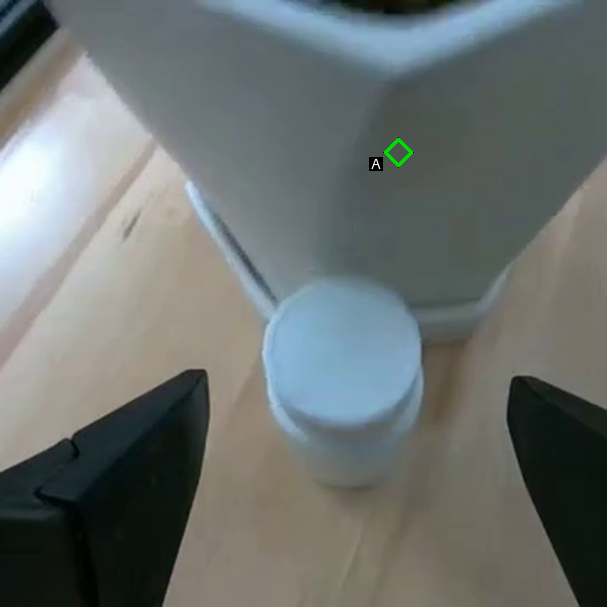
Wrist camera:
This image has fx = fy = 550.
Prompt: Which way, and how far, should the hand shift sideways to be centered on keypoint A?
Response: Measured left/right from the fingertips, keypoint A sits 0.3 cm to the right.

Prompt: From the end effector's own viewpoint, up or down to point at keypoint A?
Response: Seen from the hand camera, aiming at keypoint A calls for a shift up.

